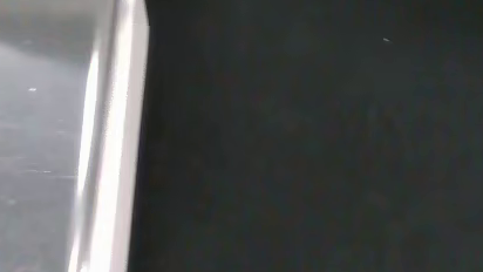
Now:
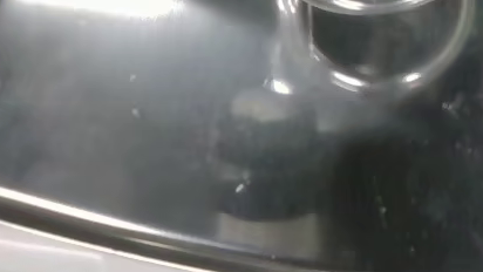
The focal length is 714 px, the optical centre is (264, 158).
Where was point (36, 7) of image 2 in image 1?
out of view
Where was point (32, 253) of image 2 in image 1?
out of view
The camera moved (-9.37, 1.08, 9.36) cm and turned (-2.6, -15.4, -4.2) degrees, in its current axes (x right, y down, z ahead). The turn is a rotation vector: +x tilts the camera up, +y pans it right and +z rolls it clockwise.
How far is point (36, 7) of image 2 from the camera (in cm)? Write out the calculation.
Same point in image 1: out of view, so can't triangulate
Estimated depth ≈ 18.5 cm
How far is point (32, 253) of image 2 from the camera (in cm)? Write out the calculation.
Same point in image 1: out of view, so can't triangulate
Estimated depth ≈ 18.3 cm
